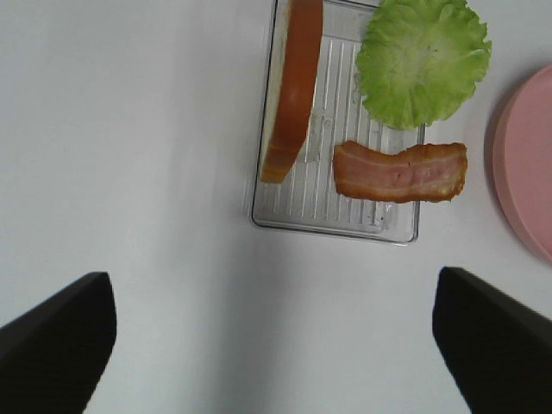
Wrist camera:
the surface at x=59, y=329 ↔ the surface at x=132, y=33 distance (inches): 13
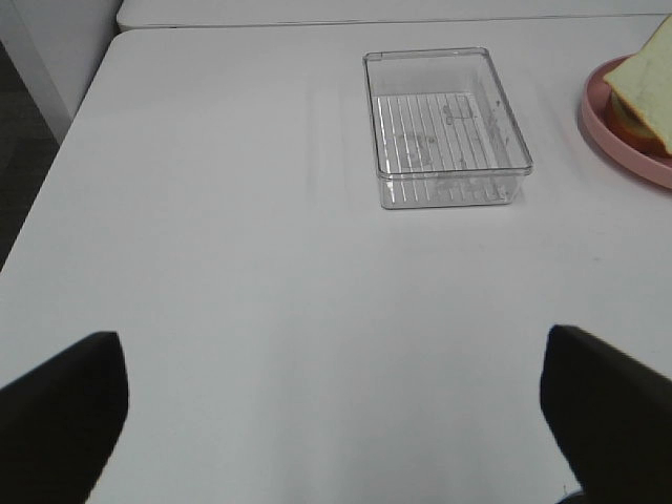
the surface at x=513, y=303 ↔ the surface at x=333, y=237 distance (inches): 6
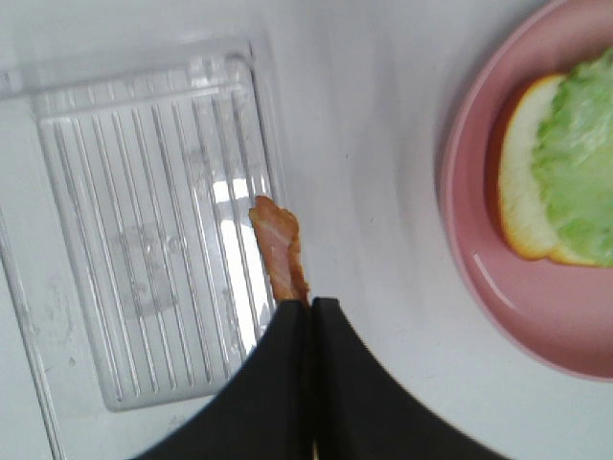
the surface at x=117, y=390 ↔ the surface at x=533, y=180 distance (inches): 10
